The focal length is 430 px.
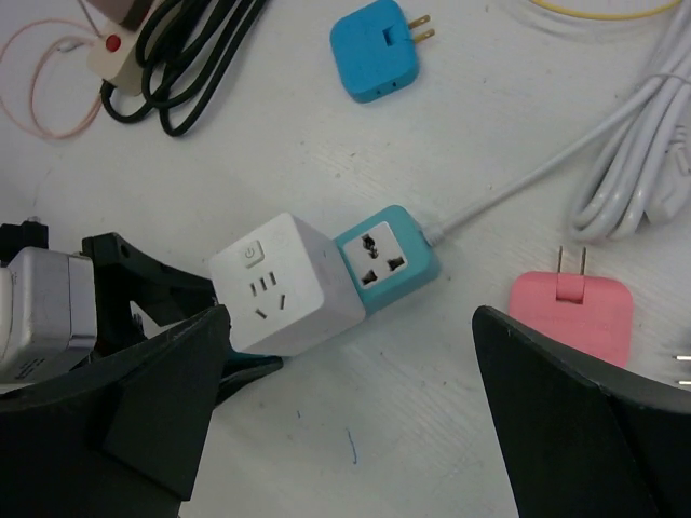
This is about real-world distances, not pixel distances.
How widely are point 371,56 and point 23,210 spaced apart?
382 millimetres

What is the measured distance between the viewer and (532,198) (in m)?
0.27

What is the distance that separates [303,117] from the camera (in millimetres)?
332

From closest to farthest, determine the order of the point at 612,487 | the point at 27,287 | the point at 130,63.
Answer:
1. the point at 612,487
2. the point at 27,287
3. the point at 130,63

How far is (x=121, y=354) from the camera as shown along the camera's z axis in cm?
10.0

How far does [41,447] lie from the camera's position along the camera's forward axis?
0.06 m

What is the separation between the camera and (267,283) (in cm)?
22.2

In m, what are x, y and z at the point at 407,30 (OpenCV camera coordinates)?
(0.038, -0.166, 0.298)

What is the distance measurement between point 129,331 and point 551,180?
0.884 feet

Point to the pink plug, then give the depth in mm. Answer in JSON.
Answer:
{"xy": [572, 313], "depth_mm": 240}

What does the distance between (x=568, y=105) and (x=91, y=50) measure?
0.40 metres

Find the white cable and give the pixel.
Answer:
(632,162)

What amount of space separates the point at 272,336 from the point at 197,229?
0.18m

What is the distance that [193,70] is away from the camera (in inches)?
14.65

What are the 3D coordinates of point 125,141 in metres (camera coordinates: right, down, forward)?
(-0.212, -0.115, 0.390)

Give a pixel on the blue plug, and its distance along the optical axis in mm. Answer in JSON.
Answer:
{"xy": [375, 49], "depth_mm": 301}

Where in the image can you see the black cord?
(209,72)

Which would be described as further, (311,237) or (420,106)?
(420,106)

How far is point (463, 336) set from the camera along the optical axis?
27.5cm

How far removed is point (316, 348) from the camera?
12.06 inches

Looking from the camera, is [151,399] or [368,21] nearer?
[151,399]
